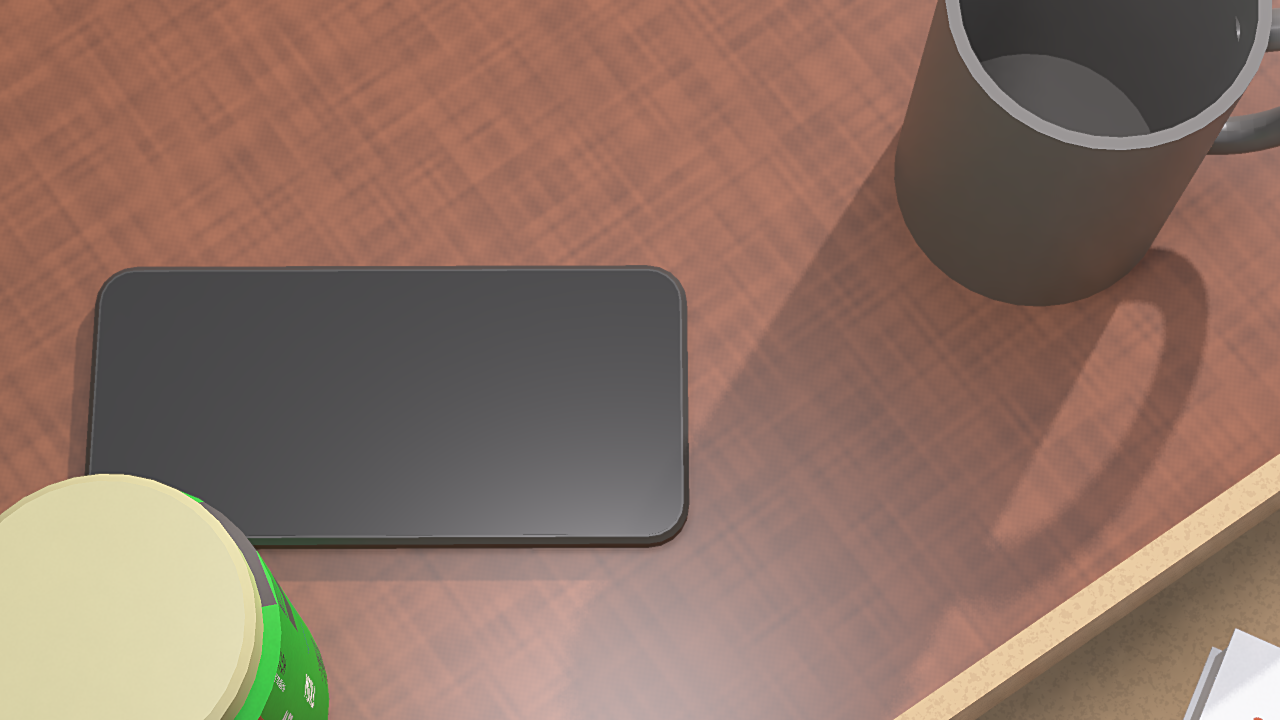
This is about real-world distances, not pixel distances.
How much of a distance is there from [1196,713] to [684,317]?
16.2cm

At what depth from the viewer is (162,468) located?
629 millimetres

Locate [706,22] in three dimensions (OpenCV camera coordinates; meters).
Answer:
(0.018, -0.092, 0.674)

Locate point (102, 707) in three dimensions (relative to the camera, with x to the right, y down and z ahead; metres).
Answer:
(-0.109, 0.071, 0.504)

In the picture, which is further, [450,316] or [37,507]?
[450,316]

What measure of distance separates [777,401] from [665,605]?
2.41 inches

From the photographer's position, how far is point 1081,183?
566 mm

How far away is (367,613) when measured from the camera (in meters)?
0.627

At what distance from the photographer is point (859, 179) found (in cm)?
66.2

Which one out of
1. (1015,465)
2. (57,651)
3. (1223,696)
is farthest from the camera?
(1015,465)

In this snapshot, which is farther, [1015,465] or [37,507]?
[1015,465]

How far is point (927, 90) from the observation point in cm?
59.2

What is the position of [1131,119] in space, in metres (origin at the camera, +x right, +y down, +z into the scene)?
(0.131, -0.064, 0.663)

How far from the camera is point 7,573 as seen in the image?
0.512m

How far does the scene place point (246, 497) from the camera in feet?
2.057

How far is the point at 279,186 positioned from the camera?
660 millimetres

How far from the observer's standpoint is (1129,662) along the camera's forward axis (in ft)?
2.039

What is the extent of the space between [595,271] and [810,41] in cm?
9.0

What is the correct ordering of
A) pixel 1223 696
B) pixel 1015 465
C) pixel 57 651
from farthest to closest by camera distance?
pixel 1015 465 > pixel 1223 696 > pixel 57 651

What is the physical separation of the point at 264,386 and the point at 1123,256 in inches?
8.70

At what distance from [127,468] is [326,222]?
8.4 centimetres

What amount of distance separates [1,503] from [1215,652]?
31.0 centimetres

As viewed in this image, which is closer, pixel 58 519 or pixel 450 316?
pixel 58 519
